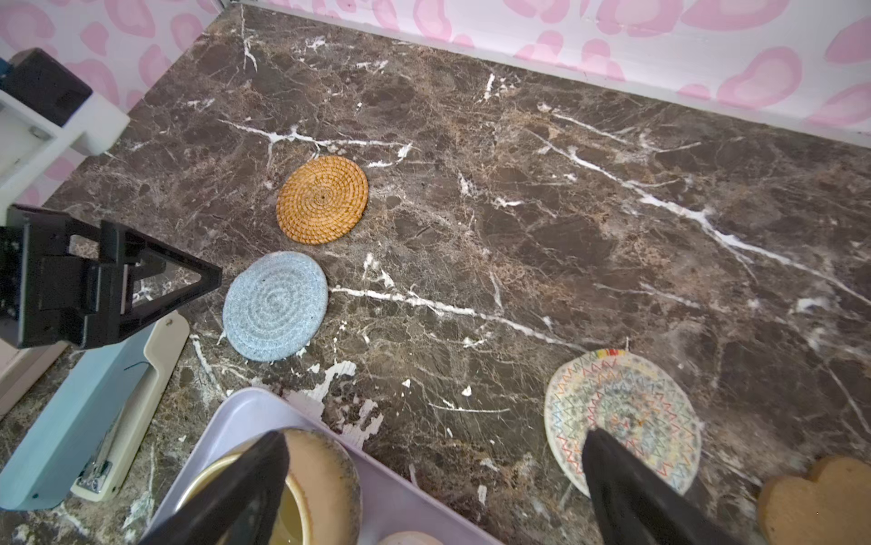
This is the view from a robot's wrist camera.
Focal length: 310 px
How far does the TCP still need to travel forward to reach the level of the cream coaster at x=622, y=401?
=> approx. 10.4 centimetres
hmm, the tray at x=254, y=414... left of my hand or right?
=> left
Tell me how much farther the gripper must advance to line up with the tray at x=254, y=414.
=> approx. 12.8 centimetres
How much left-right adjustment before the fingers are lined up with the beige-yellow cup at x=325, y=476?
=> left 6.3 centimetres
